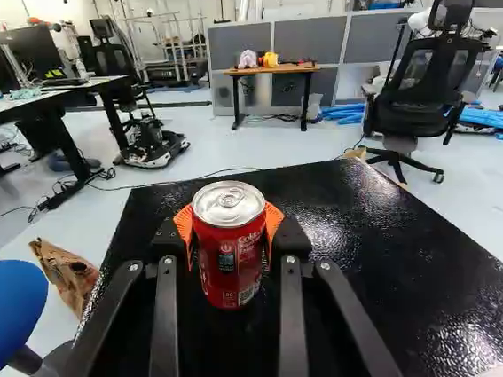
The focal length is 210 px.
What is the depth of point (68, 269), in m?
0.826
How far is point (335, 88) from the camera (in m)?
2.837
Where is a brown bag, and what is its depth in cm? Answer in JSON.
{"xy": [68, 270], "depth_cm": 83.3}
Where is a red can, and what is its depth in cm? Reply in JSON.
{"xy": [230, 216], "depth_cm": 14.8}
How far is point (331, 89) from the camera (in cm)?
285.2
